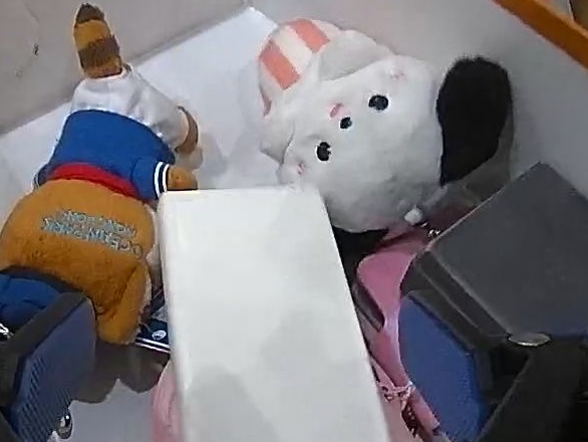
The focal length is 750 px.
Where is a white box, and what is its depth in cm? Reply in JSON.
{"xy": [269, 321], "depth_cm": 23.3}
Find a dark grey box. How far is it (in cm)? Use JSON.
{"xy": [540, 261], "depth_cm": 25.3}
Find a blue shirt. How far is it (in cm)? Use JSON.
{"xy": [102, 145], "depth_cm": 29.3}
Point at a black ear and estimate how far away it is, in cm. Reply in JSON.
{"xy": [476, 115], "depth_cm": 26.8}
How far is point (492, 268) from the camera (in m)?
0.251
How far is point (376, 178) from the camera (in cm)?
26.9
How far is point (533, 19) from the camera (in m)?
0.260
